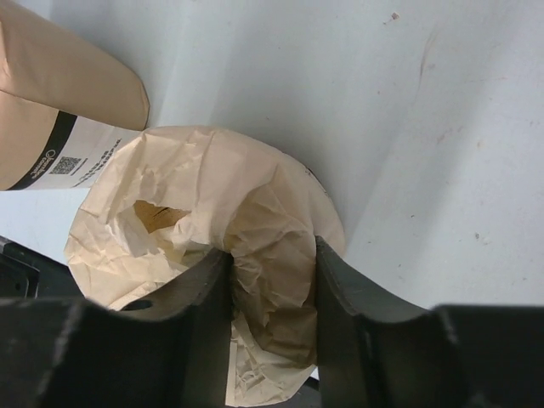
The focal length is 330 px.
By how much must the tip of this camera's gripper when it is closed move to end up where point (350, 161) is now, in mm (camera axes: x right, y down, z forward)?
(50, -44, 66)

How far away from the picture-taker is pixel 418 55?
7.87 inches

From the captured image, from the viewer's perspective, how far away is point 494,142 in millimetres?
194

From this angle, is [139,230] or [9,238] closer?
[139,230]

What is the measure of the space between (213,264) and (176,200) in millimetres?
27

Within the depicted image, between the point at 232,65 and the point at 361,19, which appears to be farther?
the point at 232,65

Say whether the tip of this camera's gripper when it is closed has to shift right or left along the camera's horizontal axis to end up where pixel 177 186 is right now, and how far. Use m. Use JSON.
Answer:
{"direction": "left", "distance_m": 0.033}

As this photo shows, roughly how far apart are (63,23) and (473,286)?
35.5 cm

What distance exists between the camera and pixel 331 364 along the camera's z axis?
9.0 cm

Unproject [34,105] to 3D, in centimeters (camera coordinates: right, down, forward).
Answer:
(-11.5, -4.7, 15.6)

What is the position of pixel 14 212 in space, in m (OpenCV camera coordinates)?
(-0.230, 0.008, 0.287)

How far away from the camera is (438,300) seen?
209mm

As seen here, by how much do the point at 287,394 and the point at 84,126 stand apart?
6.80 inches

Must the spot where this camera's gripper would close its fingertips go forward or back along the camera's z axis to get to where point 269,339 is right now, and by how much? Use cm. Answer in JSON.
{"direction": "back", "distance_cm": 3.2}

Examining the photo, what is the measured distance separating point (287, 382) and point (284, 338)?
18 mm

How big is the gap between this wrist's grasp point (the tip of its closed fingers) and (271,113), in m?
0.11

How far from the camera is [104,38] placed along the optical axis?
252mm

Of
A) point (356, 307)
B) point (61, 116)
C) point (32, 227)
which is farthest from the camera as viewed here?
point (32, 227)

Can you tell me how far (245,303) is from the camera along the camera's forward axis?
0.12m

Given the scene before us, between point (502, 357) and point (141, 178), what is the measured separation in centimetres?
11.6

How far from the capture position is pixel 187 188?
0.12 metres

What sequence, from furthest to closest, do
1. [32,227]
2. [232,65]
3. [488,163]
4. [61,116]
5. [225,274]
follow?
[32,227] > [232,65] > [488,163] > [61,116] > [225,274]

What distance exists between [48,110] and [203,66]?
0.11 m

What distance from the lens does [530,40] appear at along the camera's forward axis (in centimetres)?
18.5

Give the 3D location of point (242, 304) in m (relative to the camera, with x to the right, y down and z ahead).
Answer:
(-0.012, 0.036, 0.119)

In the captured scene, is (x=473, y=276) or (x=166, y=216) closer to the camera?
(x=166, y=216)

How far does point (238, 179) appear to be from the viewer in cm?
11.4
